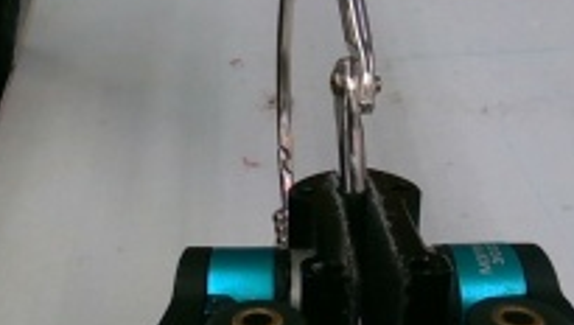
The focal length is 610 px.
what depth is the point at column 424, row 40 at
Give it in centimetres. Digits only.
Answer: 43.7
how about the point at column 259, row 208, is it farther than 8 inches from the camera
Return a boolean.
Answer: True
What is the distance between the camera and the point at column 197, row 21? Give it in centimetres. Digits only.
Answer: 44.9
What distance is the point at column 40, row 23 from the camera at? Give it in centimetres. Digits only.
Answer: 44.4
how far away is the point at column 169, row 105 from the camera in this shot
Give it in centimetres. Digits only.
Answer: 37.6
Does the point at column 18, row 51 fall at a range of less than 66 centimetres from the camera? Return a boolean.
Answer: True
